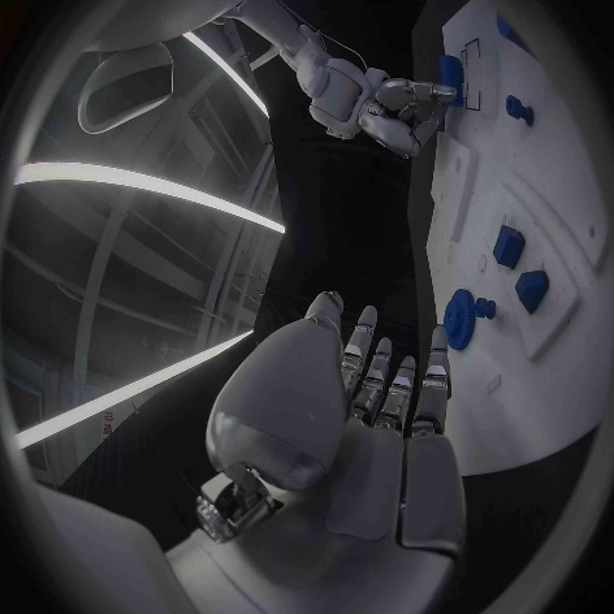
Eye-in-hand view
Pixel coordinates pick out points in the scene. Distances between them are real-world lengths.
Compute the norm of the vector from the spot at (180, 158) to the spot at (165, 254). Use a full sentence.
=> The distance separating the spot at (180, 158) and the spot at (165, 254) is roughly 0.99 meters.
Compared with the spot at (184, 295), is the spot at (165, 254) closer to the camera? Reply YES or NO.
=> YES
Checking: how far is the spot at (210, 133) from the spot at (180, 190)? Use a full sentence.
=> In the real scene, the spot at (210, 133) and the spot at (180, 190) are separated by 1.32 meters, point to point.
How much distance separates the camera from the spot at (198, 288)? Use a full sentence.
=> The camera sees the spot at (198, 288) at a depth of 2.03 meters.
